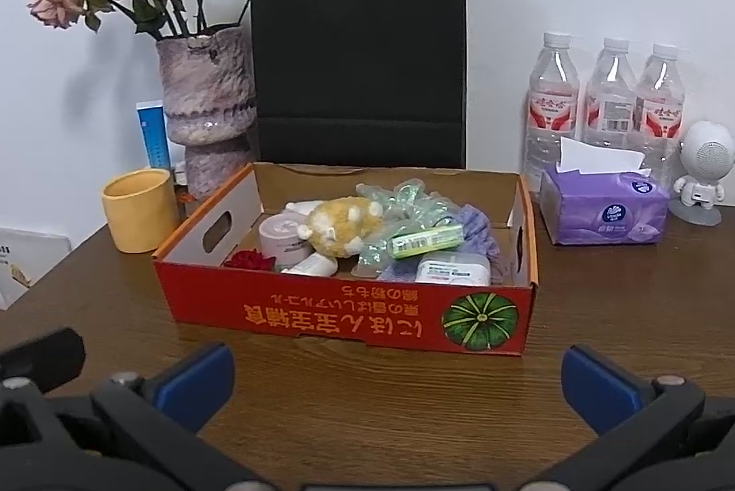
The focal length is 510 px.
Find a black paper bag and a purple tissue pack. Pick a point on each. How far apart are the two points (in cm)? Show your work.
Black paper bag: at (359, 47), depth: about 53.9 cm
Purple tissue pack: at (585, 208), depth: about 52.8 cm
Gap in the image plane: about 30.8 cm
Depth gap = 53.9 - 52.8 = 1.1 cm
Straight-line distance = sqrt(gap in the image plane^2 + depth gap^2) = sqrt(30.8^2 + 1.1^2) = 30.8 cm
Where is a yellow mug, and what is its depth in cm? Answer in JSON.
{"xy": [137, 200], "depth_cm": 53.7}
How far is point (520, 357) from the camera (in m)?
0.397
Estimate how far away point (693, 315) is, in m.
0.428
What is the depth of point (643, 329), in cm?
41.8
